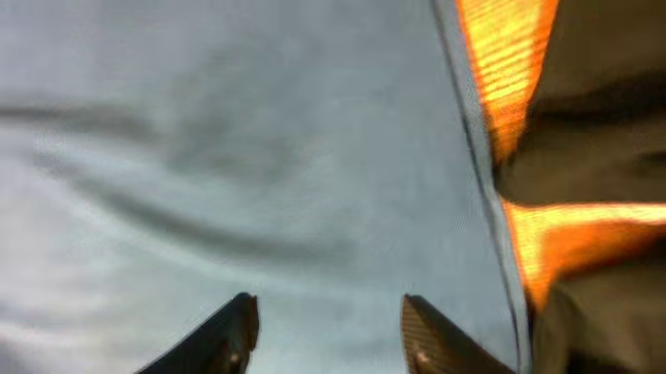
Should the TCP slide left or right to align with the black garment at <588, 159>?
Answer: Right.
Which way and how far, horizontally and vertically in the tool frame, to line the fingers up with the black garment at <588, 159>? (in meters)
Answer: 0.096 m right and 0.028 m up.
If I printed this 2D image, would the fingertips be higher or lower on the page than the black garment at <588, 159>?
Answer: Lower.
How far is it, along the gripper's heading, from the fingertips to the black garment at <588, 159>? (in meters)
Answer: 0.047 m.
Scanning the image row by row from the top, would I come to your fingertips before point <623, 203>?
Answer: No.
